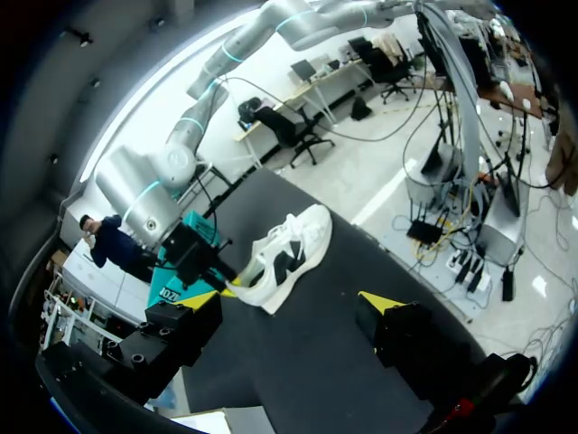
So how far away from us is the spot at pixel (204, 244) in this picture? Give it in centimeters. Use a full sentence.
The camera sees the spot at pixel (204, 244) at a depth of 32.1 cm.
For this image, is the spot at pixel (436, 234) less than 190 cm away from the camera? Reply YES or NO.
YES
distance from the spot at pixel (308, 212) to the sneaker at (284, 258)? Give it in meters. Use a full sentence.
The distance of the spot at pixel (308, 212) from the sneaker at (284, 258) is about 0.127 m.
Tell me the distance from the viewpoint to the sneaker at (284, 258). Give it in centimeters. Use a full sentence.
The distance between the lens and the sneaker at (284, 258) is 41.5 cm.
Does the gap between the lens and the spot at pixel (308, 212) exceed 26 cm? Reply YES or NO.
YES
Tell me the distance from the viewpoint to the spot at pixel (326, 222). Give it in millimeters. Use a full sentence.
From the lens, the spot at pixel (326, 222) is about 432 mm away.
